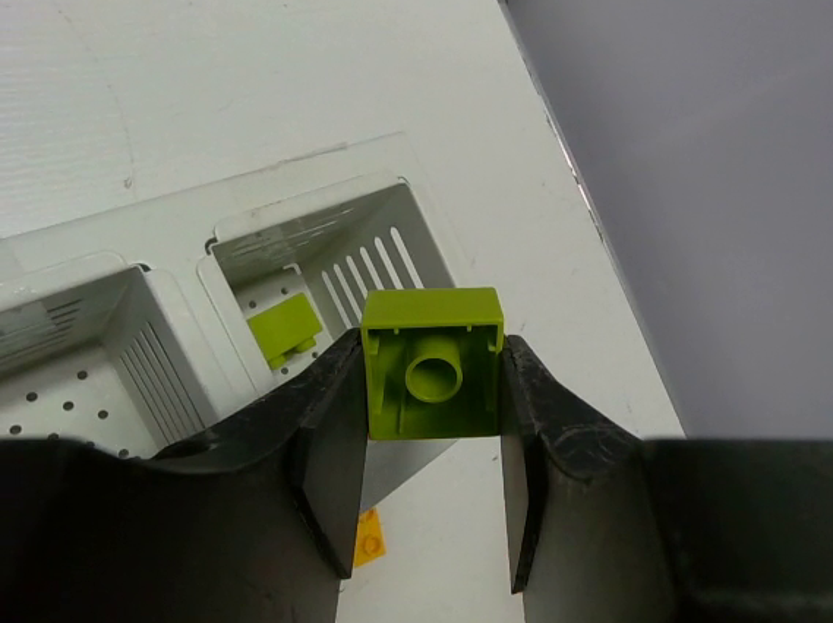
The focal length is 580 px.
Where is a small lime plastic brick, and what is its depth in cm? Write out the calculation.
Pixel: (434, 341)
Edges: (431, 290), (435, 438)
Size in pixels = √((435 - 431)² + (438 - 290)²) = 148 px
Real size ≈ 3.5 cm
Depth = focal length × real size / size in pixels = 580 × 3.5 / 148 = 13.7 cm
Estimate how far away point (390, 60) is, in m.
0.390
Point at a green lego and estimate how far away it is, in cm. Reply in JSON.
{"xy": [287, 328], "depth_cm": 23.3}
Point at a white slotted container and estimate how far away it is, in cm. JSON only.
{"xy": [95, 370], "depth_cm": 22.4}
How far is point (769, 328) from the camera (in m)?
0.462
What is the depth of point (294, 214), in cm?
17.7
